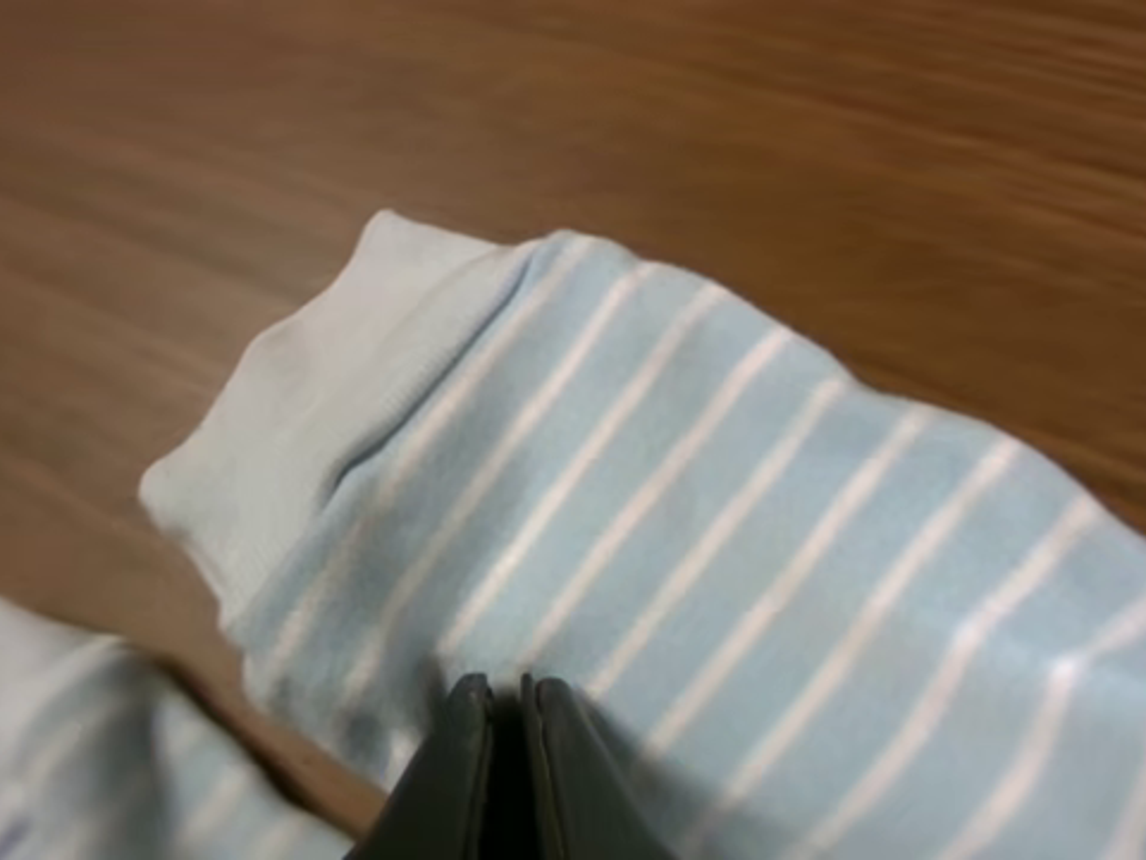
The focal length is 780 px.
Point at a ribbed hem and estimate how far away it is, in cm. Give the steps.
Location: (337, 369)
Opposite edges: (186, 550), (452, 234)
Span in pixels = sqrt((452 - 186)^2 + (550 - 234)^2) = 413 px
Real span ≈ 6.5 cm
Distance = focal length * real span / span in pixels = 780 * 6.5 / 413 = 12.3 cm
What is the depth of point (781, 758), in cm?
9.4
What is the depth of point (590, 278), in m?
0.116
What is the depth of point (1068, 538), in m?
0.092
